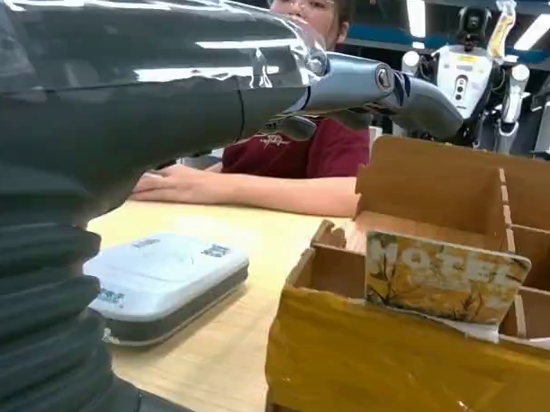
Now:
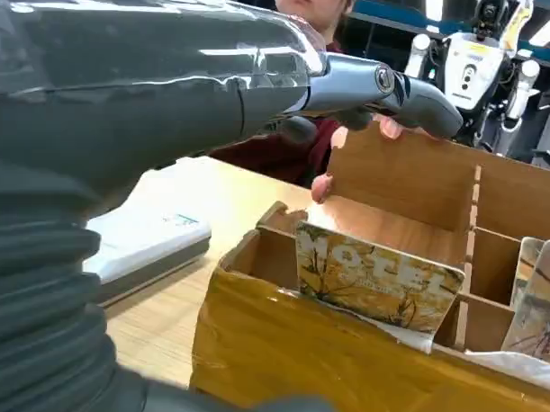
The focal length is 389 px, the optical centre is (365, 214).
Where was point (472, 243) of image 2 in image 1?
[511, 240]
